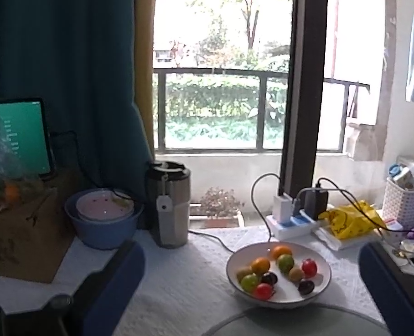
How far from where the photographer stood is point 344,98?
2125 mm

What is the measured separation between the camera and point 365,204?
57.5 cm

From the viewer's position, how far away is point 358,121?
6.924 feet

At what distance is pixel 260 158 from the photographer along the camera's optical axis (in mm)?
2055

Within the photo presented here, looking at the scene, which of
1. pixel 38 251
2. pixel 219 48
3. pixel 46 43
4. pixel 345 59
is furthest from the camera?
pixel 345 59

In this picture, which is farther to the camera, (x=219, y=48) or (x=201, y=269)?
(x=219, y=48)

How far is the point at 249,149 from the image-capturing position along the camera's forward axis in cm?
212.4

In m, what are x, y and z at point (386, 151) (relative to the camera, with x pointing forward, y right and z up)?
(2.102, 1.581, 0.147)

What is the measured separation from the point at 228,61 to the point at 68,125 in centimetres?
150.1

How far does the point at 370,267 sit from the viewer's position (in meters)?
0.092

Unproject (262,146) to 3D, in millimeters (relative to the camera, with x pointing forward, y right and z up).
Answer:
(2171, 435, 168)

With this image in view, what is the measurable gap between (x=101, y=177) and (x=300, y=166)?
484mm

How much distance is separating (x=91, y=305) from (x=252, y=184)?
202.6 cm

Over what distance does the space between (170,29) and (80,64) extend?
1.400m

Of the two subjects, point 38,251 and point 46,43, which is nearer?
point 38,251

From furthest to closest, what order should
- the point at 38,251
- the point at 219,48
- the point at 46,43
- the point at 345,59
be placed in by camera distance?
the point at 345,59, the point at 219,48, the point at 46,43, the point at 38,251

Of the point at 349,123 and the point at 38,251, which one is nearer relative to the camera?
the point at 38,251

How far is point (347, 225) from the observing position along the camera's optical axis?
0.516 meters

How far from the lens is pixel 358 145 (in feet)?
6.880

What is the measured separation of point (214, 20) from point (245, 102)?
657 mm

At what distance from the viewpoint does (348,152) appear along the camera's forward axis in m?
2.183

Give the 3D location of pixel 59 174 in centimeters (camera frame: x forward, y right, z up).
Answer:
(52.7, -31.1, -1.3)

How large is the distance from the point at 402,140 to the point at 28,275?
2.509 meters
